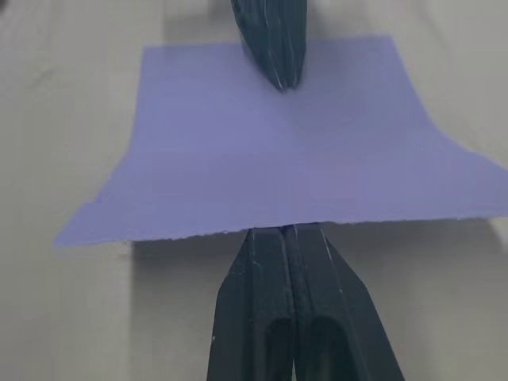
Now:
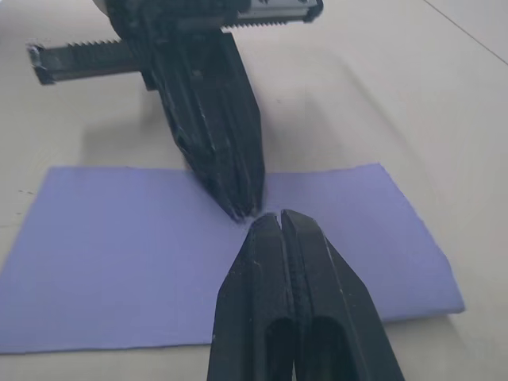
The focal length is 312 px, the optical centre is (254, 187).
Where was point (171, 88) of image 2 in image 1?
out of view
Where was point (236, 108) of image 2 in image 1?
out of view
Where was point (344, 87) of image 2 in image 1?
out of view
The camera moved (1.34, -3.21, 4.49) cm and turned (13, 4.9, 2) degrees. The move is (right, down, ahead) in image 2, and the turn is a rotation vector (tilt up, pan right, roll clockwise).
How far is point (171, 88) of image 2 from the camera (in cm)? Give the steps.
Match in image 1: out of view, so can't triangulate
Estimated depth ≈ 11.5 cm
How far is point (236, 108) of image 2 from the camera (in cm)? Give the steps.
Match in image 1: out of view, so can't triangulate
Estimated depth ≈ 11.9 cm
